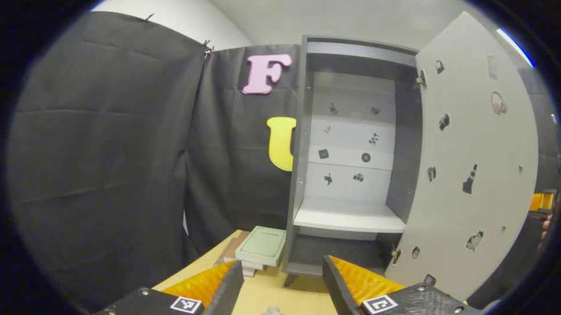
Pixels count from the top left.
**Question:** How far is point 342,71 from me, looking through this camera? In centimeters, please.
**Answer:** Estimated at 66.9 centimeters.

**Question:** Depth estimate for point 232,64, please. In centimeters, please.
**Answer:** 109.4 centimeters from the camera.

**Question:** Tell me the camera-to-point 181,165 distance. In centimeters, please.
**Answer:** I'd say 104.0 centimeters.

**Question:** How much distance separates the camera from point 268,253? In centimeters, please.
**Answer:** It's about 63.6 centimeters away.

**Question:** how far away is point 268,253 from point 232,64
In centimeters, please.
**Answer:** roughly 126.3 centimeters

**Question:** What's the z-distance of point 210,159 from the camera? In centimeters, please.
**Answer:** Estimated at 106.4 centimeters.

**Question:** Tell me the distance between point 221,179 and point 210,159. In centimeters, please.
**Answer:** Roughly 15.2 centimeters in a straight line.

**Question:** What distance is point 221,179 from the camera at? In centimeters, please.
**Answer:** Its depth is about 105.8 centimeters.

